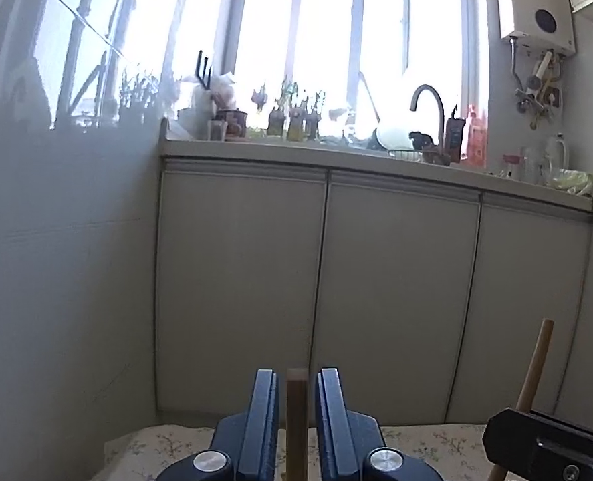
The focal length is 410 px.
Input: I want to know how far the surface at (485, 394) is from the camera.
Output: 40.9 inches.
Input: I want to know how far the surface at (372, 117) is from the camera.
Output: 62.9 inches.
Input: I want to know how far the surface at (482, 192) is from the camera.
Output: 39.1 inches.
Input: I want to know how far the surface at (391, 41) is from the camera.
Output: 64.9 inches.
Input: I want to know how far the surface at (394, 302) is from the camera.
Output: 39.5 inches.
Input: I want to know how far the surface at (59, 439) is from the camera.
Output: 19.3 inches.
